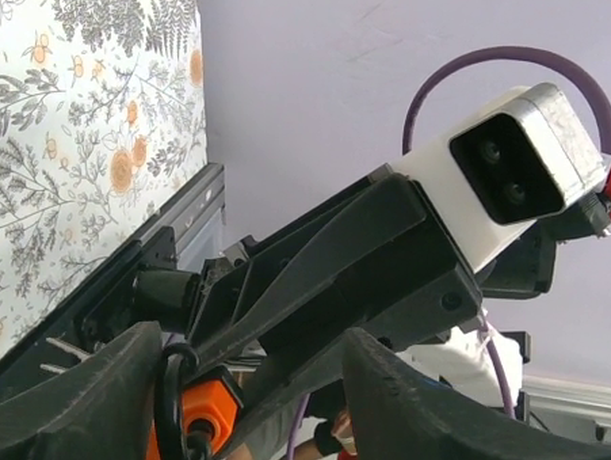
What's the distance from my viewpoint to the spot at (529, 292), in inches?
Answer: About 11.6 inches from the camera.
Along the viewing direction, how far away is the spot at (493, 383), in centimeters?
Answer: Depth: 47.9 centimeters.
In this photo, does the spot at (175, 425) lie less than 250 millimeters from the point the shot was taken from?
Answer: yes
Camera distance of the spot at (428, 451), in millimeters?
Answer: Looks like 76 millimeters.
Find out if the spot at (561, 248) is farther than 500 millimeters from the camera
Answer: yes
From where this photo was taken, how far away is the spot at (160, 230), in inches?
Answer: I'd estimate 22.0 inches.
